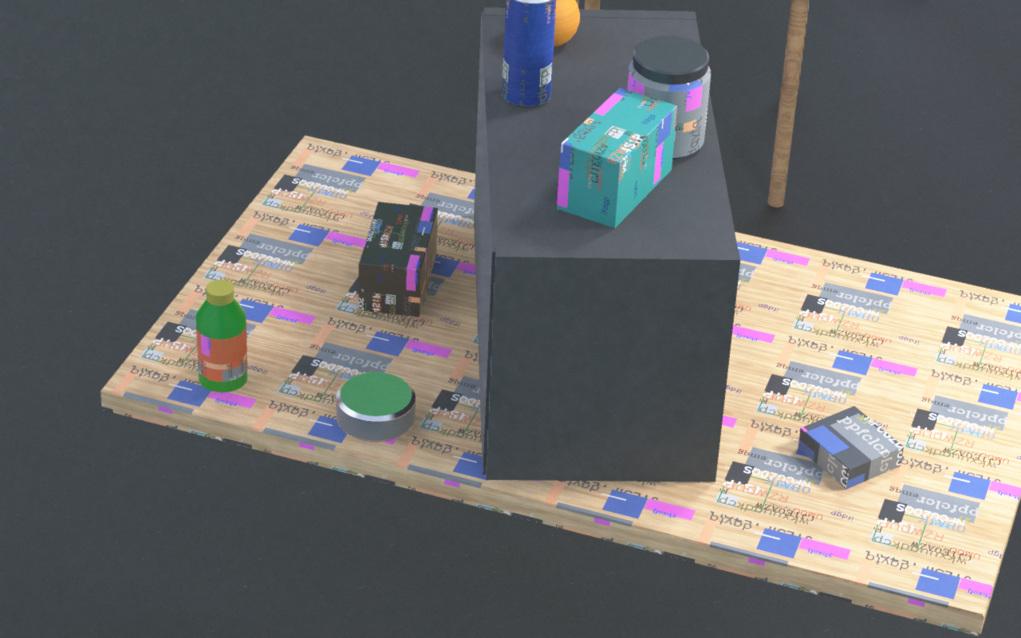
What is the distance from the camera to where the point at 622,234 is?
8.369 ft

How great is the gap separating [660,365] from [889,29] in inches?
98.25

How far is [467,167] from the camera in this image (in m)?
4.489

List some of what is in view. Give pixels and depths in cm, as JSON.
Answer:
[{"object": "box", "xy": [398, 259], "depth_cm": 288.2}, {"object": "can", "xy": [376, 407], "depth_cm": 271.3}]

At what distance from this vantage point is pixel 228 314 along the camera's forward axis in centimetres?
273.1

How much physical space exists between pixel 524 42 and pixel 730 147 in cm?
192.7

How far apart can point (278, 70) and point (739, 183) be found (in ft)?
2.941

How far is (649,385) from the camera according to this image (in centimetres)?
261.0

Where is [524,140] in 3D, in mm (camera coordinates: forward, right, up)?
(2685, 15, 188)

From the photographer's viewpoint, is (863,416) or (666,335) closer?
(666,335)

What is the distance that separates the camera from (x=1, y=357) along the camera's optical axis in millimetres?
3991

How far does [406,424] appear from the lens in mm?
2723

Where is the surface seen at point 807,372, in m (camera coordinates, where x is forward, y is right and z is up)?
(2.851, 0.332, -0.059)

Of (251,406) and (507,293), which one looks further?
(251,406)

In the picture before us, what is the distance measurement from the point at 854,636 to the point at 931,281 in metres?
0.734

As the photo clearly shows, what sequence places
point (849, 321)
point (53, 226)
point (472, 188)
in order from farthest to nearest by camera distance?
point (53, 226), point (472, 188), point (849, 321)

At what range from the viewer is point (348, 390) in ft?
8.972

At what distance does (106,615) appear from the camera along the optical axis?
11.576ft
